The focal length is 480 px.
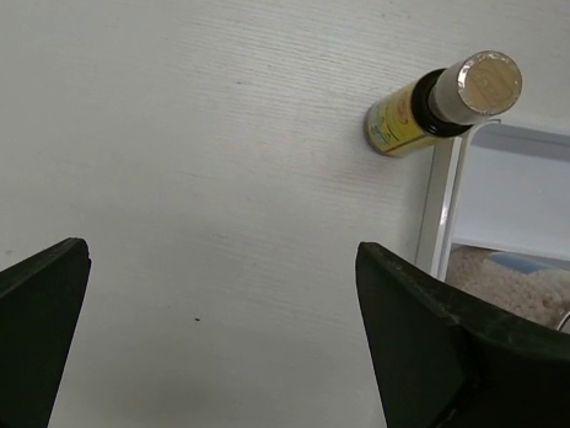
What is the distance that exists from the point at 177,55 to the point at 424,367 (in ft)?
1.02

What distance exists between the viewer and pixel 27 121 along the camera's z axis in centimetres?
34.7

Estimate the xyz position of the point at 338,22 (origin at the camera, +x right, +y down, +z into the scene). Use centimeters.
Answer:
(3.9, -14.1, 35.5)

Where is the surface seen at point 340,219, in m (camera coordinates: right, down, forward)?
(0.040, 0.004, 0.363)

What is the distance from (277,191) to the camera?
1.179 feet

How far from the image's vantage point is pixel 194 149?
13.95 inches

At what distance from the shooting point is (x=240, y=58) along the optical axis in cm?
35.2

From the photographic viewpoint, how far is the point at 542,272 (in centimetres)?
26.9

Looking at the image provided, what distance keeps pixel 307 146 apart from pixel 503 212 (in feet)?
0.48

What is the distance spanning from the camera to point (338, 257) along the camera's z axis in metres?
0.36

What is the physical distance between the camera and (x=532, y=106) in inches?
14.41

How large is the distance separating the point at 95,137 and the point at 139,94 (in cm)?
4.7

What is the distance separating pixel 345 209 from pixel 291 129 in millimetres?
71

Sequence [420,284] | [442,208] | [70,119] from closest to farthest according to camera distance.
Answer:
[420,284], [442,208], [70,119]

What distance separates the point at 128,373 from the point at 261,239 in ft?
0.47

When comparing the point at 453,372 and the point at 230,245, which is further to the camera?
the point at 230,245

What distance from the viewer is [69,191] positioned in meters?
0.35

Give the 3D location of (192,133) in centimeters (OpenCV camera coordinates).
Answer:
(-6.9, -6.0, 35.4)

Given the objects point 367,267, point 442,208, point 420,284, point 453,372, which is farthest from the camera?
point 442,208

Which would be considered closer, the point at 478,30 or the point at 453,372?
the point at 453,372

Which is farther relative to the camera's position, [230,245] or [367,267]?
[230,245]

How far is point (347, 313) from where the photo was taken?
1.204ft

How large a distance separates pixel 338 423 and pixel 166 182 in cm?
22.2
